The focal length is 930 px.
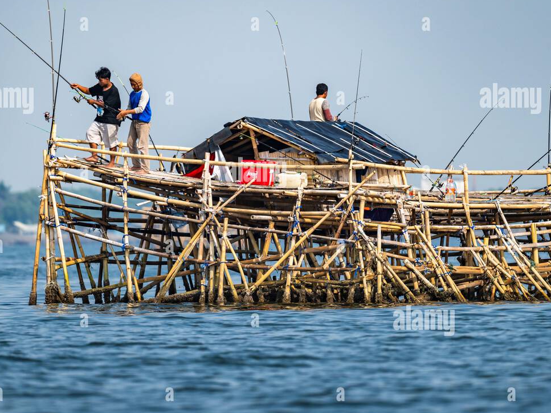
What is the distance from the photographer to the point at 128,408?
13.6 metres

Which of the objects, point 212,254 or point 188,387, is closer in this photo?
point 188,387

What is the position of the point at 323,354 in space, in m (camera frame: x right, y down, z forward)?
(0.93, 2.85, 17.97)

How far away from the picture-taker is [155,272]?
53.7 m

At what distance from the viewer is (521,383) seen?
15385mm

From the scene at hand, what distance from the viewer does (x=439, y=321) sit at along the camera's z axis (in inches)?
872

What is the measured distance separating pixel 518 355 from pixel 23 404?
9381 millimetres

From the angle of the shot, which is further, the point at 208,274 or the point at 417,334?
the point at 208,274

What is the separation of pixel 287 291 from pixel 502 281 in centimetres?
616

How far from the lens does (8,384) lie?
50.2 feet

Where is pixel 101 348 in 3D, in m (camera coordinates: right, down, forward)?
(-3.47, 2.82, 18.45)

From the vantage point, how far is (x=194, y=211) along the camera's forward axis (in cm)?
2499

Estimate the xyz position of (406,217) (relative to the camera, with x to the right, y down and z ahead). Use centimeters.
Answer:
(359, 31, 2562)

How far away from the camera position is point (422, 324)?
21630 mm

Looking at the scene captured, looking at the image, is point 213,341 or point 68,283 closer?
point 213,341

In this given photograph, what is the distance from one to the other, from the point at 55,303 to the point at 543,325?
12.2 meters

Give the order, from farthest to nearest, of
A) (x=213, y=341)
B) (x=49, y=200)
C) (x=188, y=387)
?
1. (x=49, y=200)
2. (x=213, y=341)
3. (x=188, y=387)

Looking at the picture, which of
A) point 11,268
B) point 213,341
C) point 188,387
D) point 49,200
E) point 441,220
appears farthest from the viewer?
point 11,268

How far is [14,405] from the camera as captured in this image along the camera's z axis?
45.2 feet

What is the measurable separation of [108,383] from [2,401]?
1.82m

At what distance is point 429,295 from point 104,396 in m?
12.7

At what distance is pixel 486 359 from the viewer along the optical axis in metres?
17.5

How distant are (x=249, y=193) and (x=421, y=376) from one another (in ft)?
33.4
